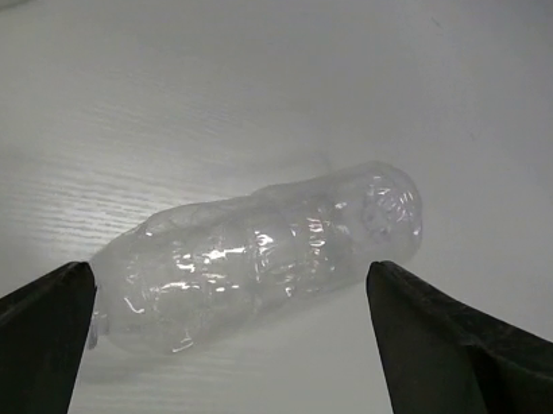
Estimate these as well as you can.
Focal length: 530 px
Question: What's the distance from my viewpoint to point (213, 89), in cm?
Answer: 30.9 cm.

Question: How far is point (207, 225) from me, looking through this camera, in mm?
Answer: 282 mm.

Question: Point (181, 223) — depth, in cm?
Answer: 27.3 cm.

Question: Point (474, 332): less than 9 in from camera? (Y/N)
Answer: Y.

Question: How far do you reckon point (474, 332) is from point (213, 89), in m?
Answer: 0.246 m.

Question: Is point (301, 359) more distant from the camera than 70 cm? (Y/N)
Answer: N.

